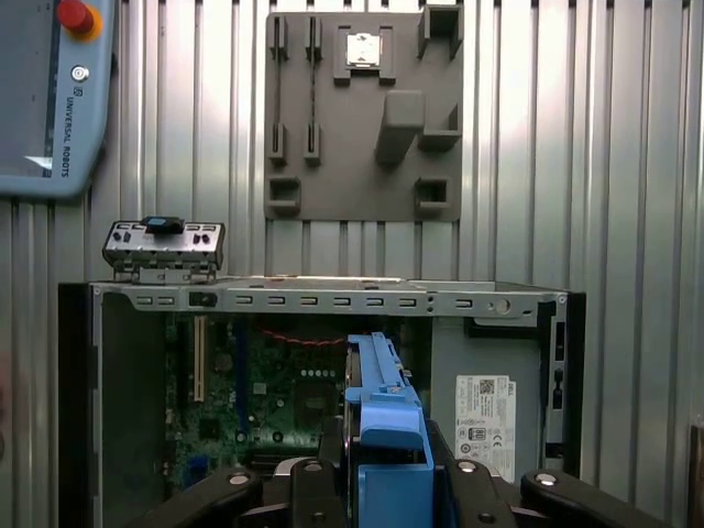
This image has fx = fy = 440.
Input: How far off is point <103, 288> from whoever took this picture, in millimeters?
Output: 299 millimetres
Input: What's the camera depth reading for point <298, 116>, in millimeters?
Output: 450 millimetres
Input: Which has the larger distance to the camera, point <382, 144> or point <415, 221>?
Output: point <415, 221>
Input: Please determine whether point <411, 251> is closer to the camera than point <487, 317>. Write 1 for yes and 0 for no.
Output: 0
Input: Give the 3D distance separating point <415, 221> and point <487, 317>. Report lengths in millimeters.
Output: 191 millimetres
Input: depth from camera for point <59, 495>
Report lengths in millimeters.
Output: 297 millimetres
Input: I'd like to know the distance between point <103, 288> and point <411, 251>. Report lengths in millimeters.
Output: 287 millimetres
